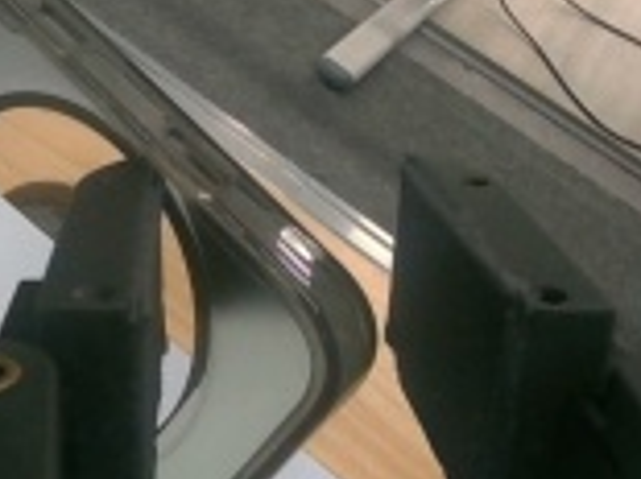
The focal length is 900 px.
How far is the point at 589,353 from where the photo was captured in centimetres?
7.7

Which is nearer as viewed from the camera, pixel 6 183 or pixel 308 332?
pixel 308 332

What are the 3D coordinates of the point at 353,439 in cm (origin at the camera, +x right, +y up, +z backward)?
(1.0, -6.6, -30.6)

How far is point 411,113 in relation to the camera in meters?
1.494

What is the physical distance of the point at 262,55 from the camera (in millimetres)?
1429

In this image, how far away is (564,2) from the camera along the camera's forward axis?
1.924 meters

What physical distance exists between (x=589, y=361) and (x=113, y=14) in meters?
1.360

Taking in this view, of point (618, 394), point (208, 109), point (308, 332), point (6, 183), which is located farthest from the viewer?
point (208, 109)

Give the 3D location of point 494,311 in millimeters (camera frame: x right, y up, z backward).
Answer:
(15, -6, -81)

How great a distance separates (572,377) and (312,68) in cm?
141.4

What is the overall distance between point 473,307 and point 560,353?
0.41 inches

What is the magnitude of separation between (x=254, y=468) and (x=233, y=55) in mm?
1339

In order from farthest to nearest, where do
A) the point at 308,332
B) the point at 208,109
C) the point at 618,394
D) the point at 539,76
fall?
the point at 539,76 > the point at 208,109 > the point at 308,332 > the point at 618,394

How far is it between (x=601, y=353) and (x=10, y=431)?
4.7cm

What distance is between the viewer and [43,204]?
309 mm

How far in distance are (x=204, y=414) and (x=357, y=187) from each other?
1238 millimetres

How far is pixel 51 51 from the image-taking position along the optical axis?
0.351 feet

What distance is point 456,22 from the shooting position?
1.708 metres

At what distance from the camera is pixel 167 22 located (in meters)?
1.382

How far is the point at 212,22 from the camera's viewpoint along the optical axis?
142.7 centimetres

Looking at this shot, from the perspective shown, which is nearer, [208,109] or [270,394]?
[270,394]

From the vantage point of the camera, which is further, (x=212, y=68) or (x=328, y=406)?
(x=212, y=68)

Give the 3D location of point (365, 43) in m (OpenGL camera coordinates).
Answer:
(0.071, 0.324, -1.488)
